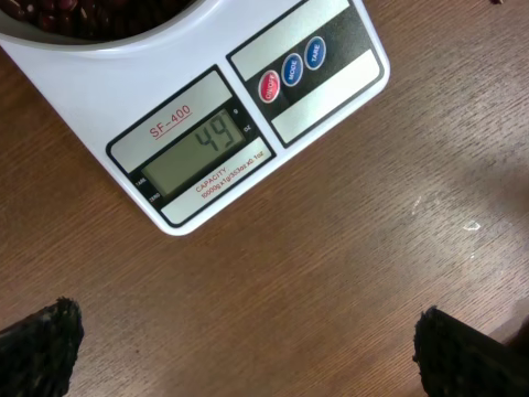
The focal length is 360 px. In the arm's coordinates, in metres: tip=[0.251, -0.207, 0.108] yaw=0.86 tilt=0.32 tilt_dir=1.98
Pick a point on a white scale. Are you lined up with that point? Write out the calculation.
White scale: at (194, 108)
Going straight down, the gripper lands at: (225, 222)
Offset right in the image ≈ -0.016 m
Offset up in the image ≈ 0.063 m
Image right, in the arm's axes = (cos(yaw), sin(yaw)) = (cos(0.86), sin(0.86)) = (0.652, 0.758)
Image up, in the arm's axes = (-sin(yaw), cos(yaw)) = (-0.758, 0.652)
Move = offset right · image right + offset up · image up = -0.016 · (0.652, 0.758) + 0.063 · (-0.758, 0.652) = (-0.058, 0.029) m
Goal = tip + move = (0.251, -0.207) + (-0.058, 0.029) = (0.193, -0.178) m
Distance to move = √((-0.058)² + 0.029²) = 0.065 m
Lined up (within 0.02 m)? 0.065 ≥ 0.02, so no
